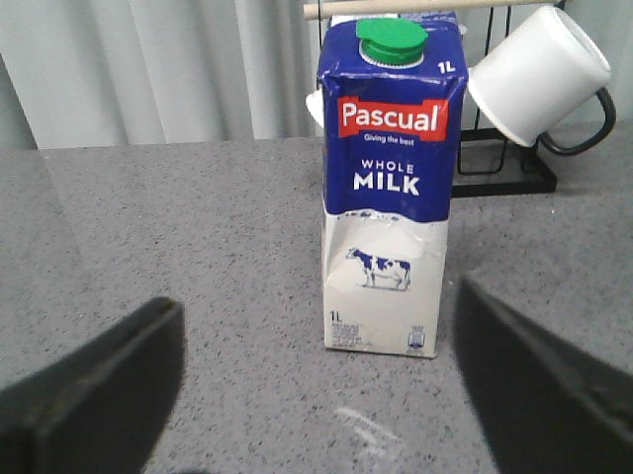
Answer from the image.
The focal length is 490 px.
**What's the camera's distance to the milk (metres)?**
0.242 meters

**Estimate how far the milk at (x=392, y=116) lies from the cup at (x=544, y=71) in the physical scene. (in metres)**
0.226 meters

**Width across the milk, please. (in metres)**
0.067 meters

